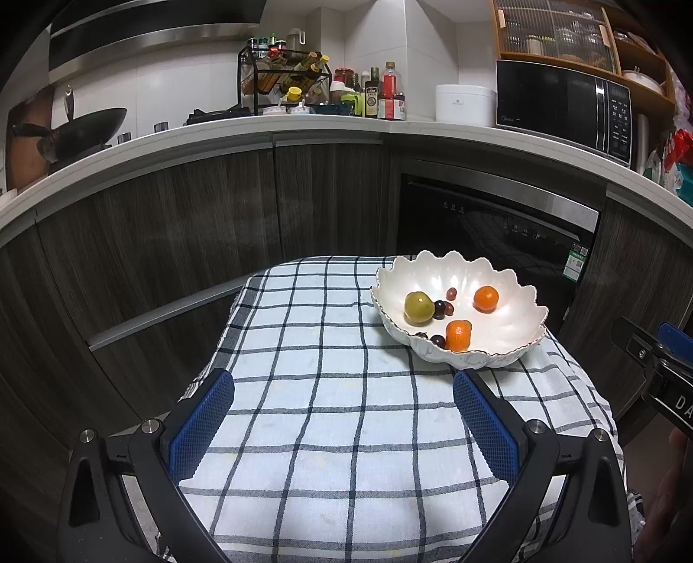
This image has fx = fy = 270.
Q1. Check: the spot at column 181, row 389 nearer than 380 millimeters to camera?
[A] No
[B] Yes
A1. [A] No

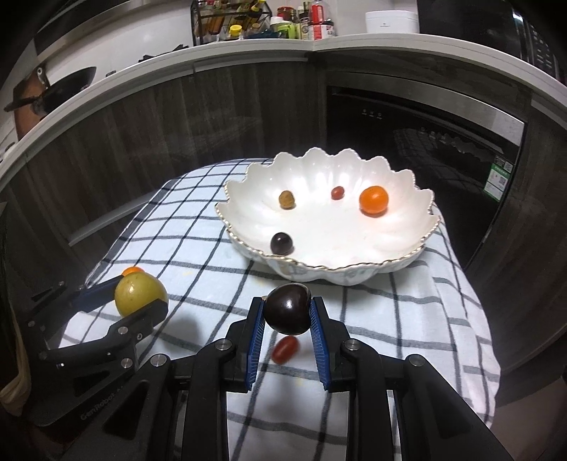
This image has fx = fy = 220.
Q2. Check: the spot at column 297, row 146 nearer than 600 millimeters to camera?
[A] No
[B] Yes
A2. [A] No

